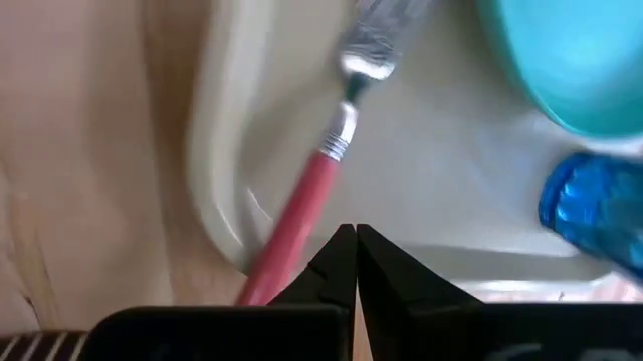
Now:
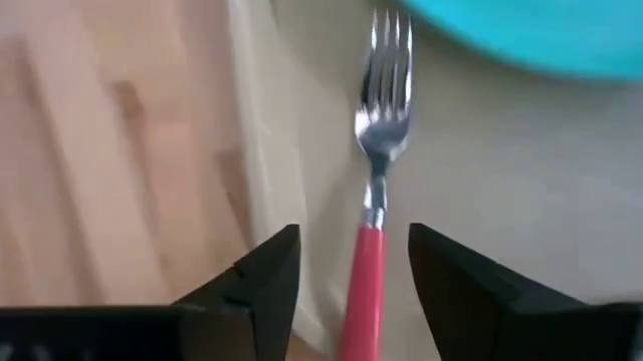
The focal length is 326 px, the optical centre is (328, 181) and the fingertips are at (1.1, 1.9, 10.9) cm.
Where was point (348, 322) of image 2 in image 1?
[273, 240]
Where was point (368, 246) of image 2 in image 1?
[317, 172]
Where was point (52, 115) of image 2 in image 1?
out of view
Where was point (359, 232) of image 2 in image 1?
[312, 157]
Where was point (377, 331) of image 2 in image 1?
[299, 249]
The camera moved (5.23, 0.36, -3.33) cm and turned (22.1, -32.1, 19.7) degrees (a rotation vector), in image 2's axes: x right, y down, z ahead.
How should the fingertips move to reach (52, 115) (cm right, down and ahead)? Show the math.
Same point in image 1: out of view, so can't triangulate
Estimated depth ≈ 19.5 cm
Right of the camera ≈ -16.7 cm
Down from the camera ≈ -4.0 cm
From the fingertips = (right, down, depth) - fingertips = (-16.7, -4.0, 19.5) - (1.1, 1.9, 10.9) = (-17.8, -5.9, 8.6) cm
Would closing now pinch that exact spot? no
